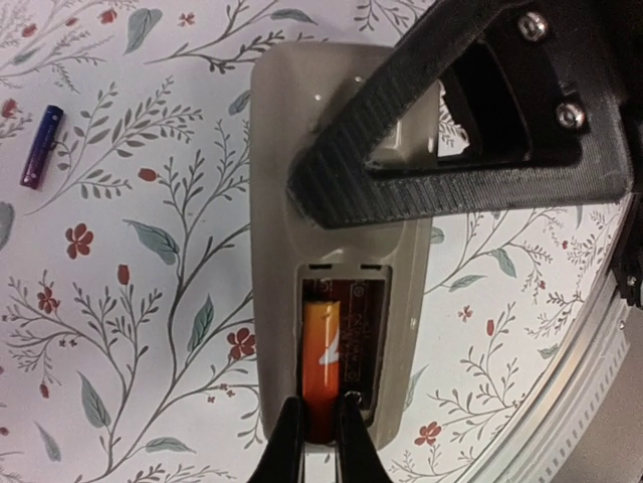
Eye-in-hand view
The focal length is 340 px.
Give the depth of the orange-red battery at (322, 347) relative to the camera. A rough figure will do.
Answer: 87 millimeters
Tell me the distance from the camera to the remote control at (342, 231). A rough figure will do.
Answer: 81 millimeters
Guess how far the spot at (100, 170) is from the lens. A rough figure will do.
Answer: 144 millimeters
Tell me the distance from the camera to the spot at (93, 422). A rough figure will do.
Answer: 135 millimeters
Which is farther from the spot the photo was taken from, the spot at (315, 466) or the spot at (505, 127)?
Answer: the spot at (315, 466)
